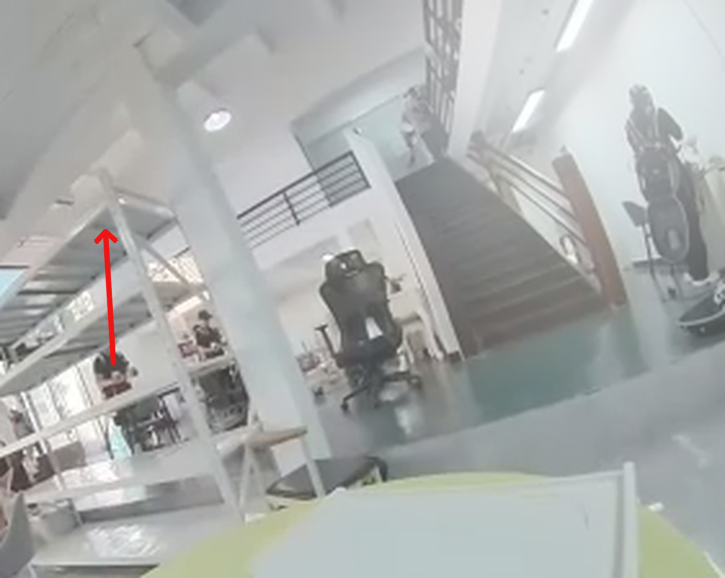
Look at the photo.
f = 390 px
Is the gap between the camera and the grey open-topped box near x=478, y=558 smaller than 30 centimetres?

yes

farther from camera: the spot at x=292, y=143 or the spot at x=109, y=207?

the spot at x=292, y=143

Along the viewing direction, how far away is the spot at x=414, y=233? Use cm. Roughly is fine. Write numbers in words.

three hundred sixty-nine centimetres

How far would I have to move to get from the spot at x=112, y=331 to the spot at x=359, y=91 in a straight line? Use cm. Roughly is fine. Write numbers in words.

seven hundred eleven centimetres

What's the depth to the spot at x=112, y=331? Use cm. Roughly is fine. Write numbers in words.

one hundred ninety-six centimetres

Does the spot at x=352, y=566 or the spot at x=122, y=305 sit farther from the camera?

the spot at x=122, y=305

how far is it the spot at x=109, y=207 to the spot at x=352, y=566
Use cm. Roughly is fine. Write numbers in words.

one hundred seventy-four centimetres

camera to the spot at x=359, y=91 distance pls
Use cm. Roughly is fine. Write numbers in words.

seven hundred seventy-one centimetres

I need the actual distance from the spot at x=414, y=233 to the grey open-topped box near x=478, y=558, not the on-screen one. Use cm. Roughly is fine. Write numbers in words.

three hundred fifty-six centimetres

